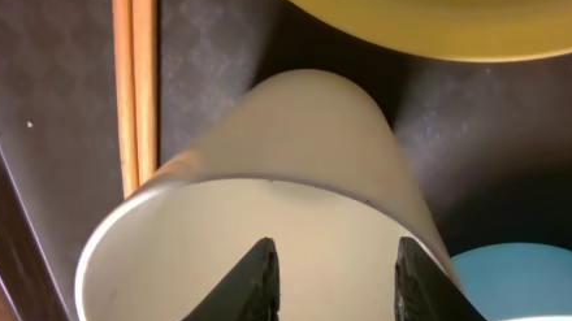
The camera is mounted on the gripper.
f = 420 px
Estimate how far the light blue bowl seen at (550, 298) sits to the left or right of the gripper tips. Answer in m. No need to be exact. right 0.07
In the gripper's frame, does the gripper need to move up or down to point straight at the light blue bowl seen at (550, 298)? down
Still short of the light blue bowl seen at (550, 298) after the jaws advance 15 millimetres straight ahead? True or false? True
